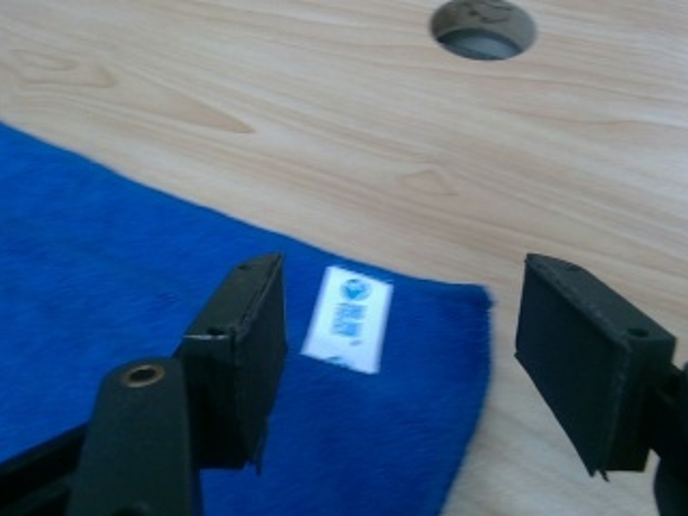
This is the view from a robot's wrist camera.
### Tell me: right or left, which way does the blue cloth at (69,263) have to move to be centred across the width of the photo?
right

### For the tag, the stationary target, which direction must the blue cloth at (69,263) be moved horizontally in the image?
right

